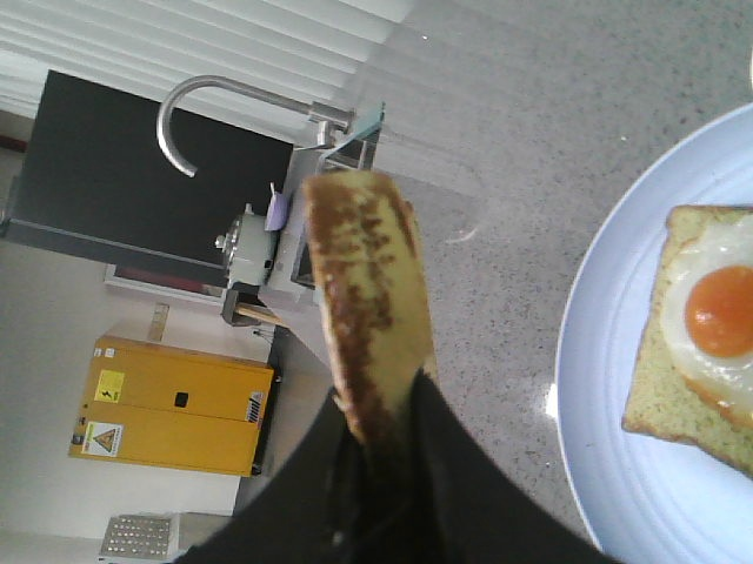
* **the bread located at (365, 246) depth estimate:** 0.09 m
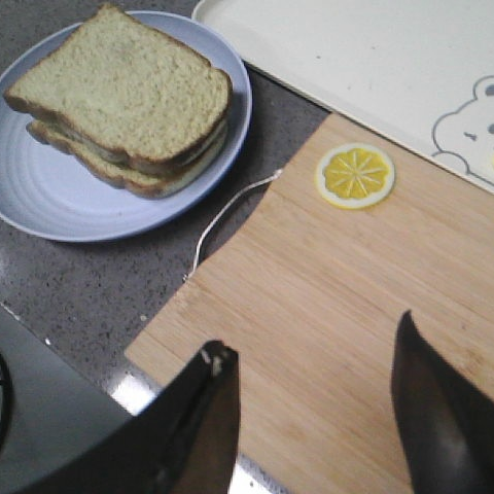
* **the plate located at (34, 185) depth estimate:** 0.41 m
